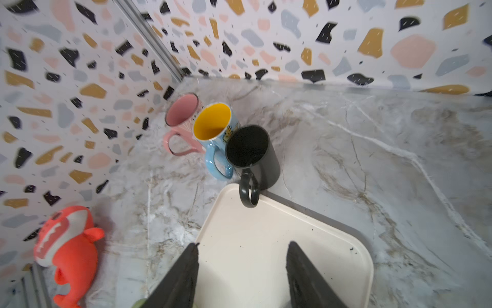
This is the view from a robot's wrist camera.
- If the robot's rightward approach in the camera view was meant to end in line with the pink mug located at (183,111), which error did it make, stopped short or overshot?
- Overshot
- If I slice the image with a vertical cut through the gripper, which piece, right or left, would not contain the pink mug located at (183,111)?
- Right
